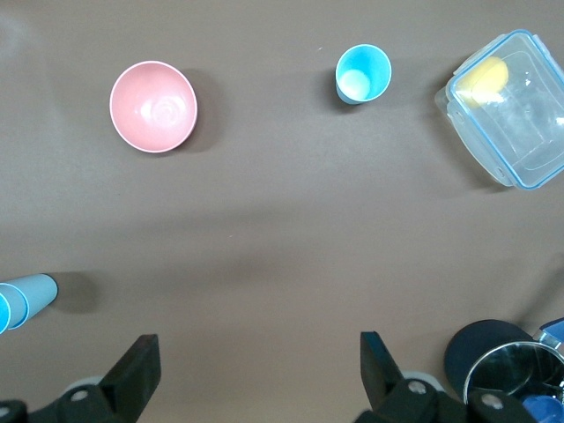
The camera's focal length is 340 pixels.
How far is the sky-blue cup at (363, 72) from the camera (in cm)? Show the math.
Real span ≈ 9.1 cm
Opposite edges: (363, 44), (363, 102)
Span in pixels = 102 - 44 = 58 px
Distance from the camera = focal length * real span / span in pixels = 340 * 9.1 / 58 = 53.3 cm
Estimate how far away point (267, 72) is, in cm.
54.8
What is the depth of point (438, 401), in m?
0.099
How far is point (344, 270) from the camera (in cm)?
58.8
